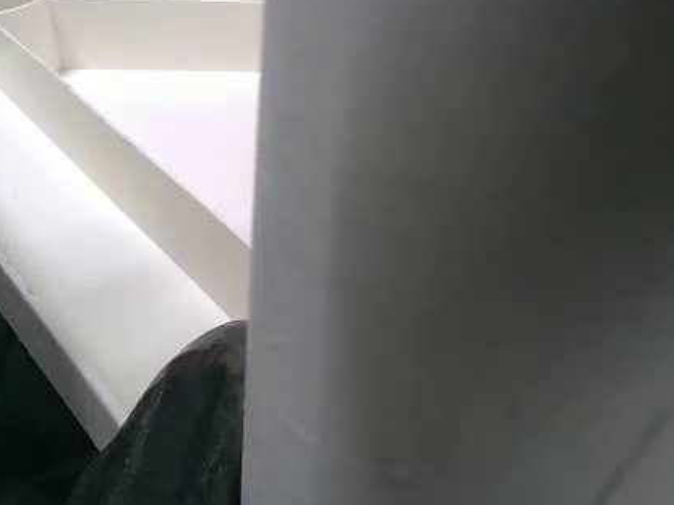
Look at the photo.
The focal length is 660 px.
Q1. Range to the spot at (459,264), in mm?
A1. Around 53mm.

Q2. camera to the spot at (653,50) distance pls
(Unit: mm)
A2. Around 44mm.

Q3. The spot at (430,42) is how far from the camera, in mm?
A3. Around 47mm.

